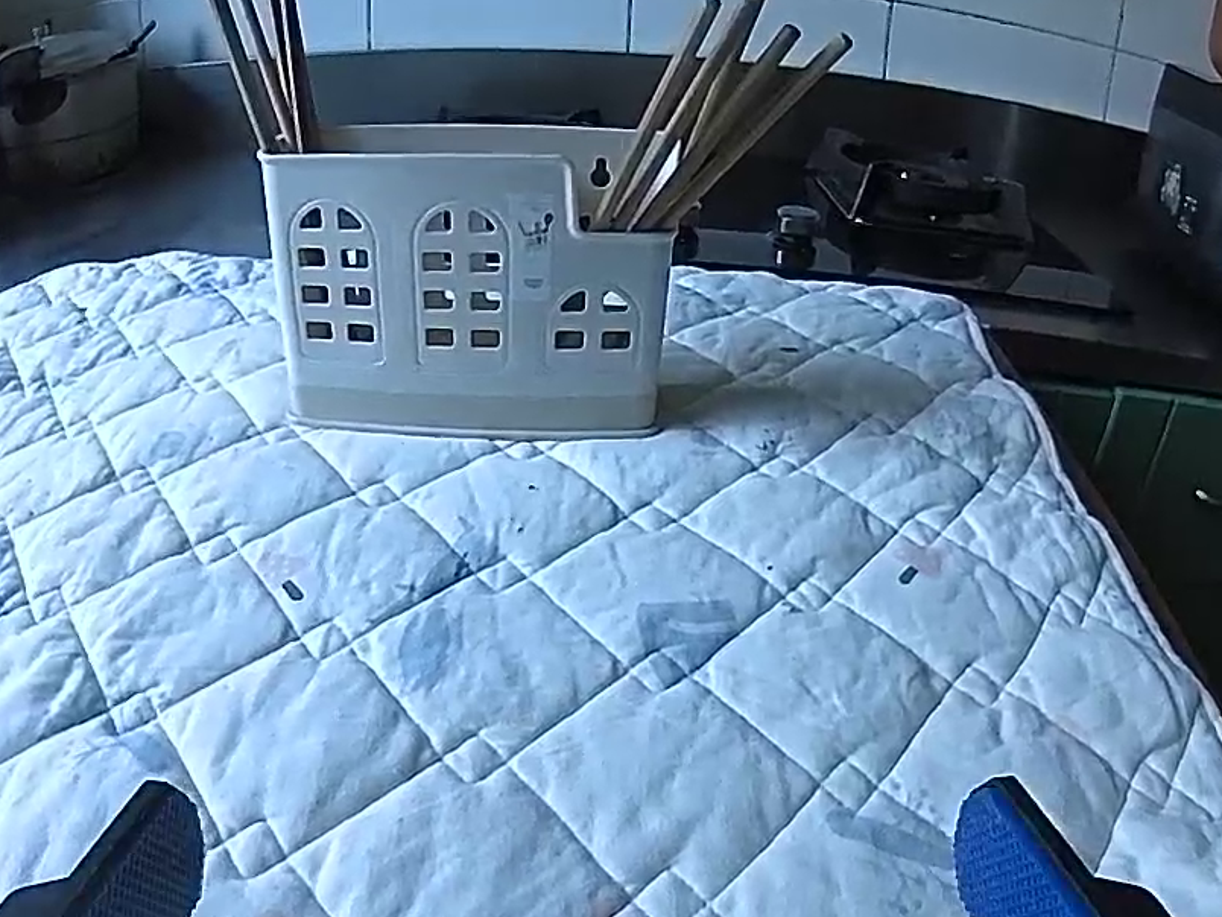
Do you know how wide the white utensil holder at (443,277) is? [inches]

7.4 inches.

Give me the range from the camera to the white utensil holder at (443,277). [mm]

417 millimeters.

